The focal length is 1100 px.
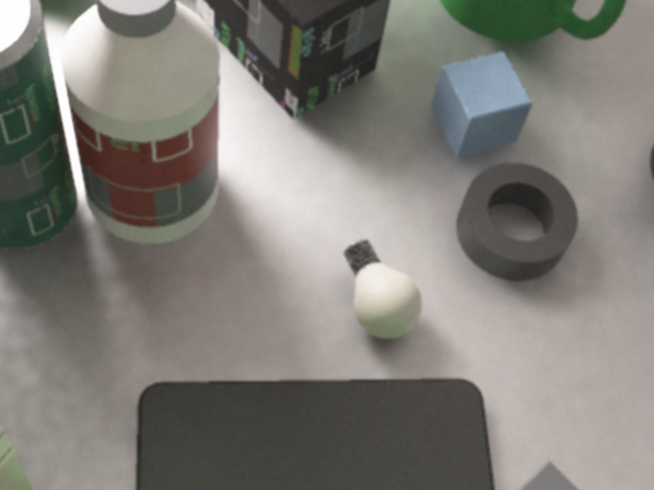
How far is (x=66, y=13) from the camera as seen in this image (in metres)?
0.57

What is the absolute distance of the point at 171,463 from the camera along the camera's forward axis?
45.3 cm

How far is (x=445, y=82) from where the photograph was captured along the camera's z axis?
54.0cm

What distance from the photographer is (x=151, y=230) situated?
0.50 m

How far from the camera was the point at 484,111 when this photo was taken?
527 mm

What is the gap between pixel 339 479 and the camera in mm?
457

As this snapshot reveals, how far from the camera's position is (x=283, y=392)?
1.554ft

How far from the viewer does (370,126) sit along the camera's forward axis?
1.831 feet

